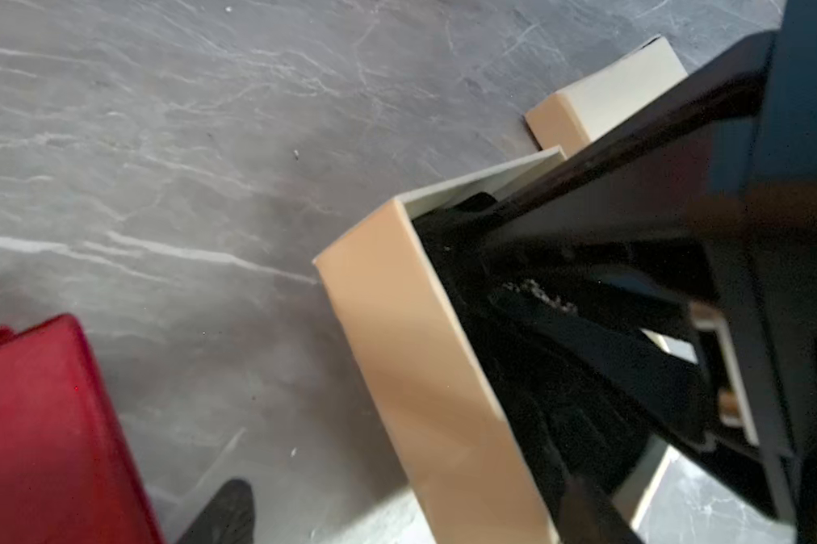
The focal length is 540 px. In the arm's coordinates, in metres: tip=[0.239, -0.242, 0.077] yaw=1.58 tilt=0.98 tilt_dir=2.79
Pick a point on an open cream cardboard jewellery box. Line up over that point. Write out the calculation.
Open cream cardboard jewellery box: at (426, 394)
Spot straight below the gripper: (303, 488)
Gap right in the picture ≈ 0.011 m
Gap up in the picture ≈ 0.019 m
Picture right, in the arm's axes = (cos(yaw), sin(yaw)) = (cos(1.58), sin(1.58)) = (-0.009, 1.000)
Picture up, in the arm's axes = (-sin(yaw), cos(yaw)) = (-1.000, -0.009)
Move = gap right × picture right + gap up × picture up = 0.011 × (-0.009, 1.000) + 0.019 × (-1.000, -0.009) = (-0.019, 0.011) m
Target = tip + move = (0.239, -0.242) + (-0.019, 0.011) = (0.220, -0.231) m
Distance to move = √((-0.019)² + 0.011²) = 0.022 m
Lined up before moving (within 0.02 m)? 0.022 ≥ 0.02, so no
